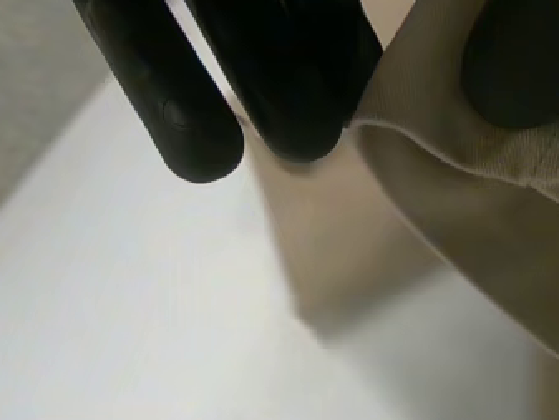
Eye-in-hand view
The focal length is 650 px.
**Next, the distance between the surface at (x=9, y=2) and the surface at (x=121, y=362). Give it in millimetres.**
490 millimetres

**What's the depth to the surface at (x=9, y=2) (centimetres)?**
72.6 centimetres

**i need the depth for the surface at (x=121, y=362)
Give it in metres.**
0.403 metres

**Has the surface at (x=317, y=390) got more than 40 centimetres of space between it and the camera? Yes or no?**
no

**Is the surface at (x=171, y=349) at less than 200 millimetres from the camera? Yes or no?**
no

